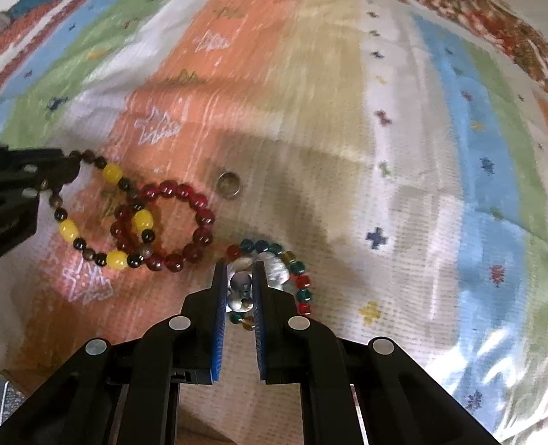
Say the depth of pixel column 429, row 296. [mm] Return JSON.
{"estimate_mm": 169}

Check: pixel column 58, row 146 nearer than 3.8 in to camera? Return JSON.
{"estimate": false}

